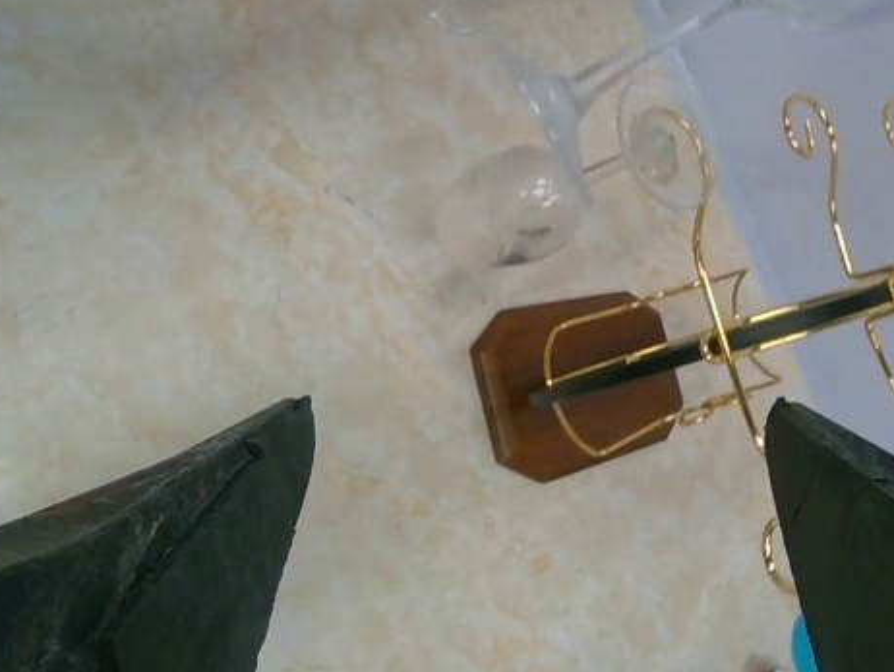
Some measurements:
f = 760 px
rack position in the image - (792, 322)
